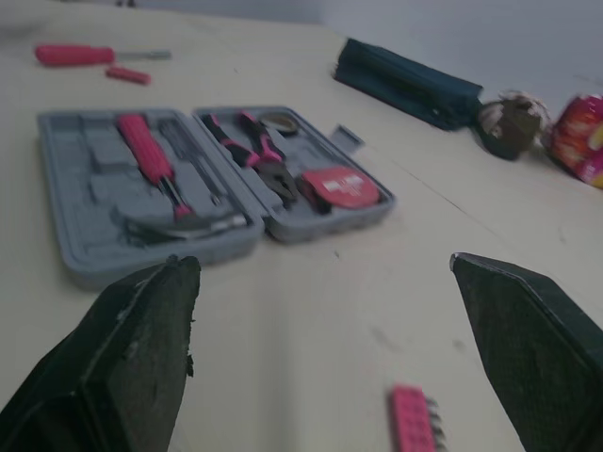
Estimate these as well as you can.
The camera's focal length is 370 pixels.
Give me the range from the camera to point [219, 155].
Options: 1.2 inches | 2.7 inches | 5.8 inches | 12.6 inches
12.6 inches
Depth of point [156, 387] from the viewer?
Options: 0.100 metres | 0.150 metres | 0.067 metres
0.067 metres
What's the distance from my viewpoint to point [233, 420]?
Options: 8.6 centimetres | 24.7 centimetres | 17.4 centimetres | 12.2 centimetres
17.4 centimetres
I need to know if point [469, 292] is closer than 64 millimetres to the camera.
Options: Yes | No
No
